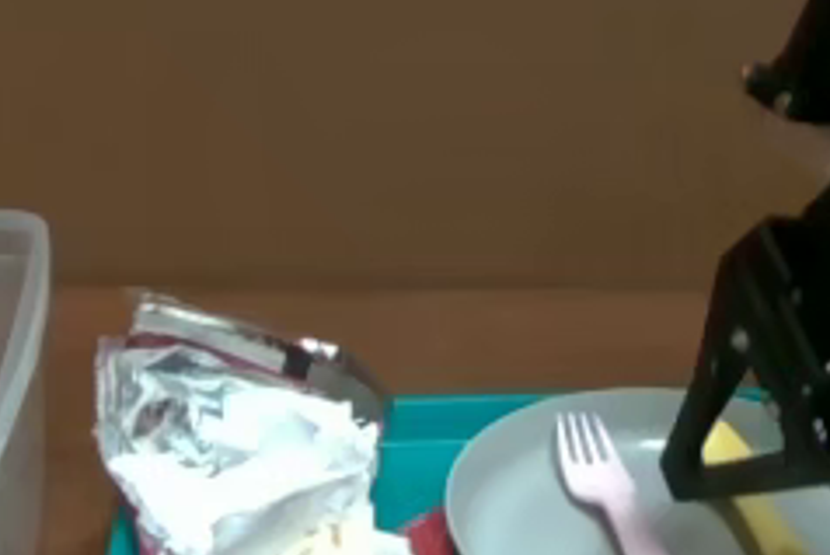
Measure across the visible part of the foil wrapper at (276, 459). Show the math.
True span: about 8.6 cm
Endpoints: (125, 488), (378, 441)
Apparent span = sqrt((378 - 125)^2 + (488 - 441)^2) = 257 px
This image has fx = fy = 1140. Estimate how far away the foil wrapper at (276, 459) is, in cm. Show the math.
Distance from the camera = focal length * true span / apparent span = 1140 * 8.6 / 257 = 38.1 cm
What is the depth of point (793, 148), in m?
0.598
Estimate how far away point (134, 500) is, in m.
0.378
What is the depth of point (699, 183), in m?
0.606
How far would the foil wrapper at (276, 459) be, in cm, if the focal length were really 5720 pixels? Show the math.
Distance from the camera = focal length * true span / apparent span = 5720 * 8.6 / 257 = 191.4 cm
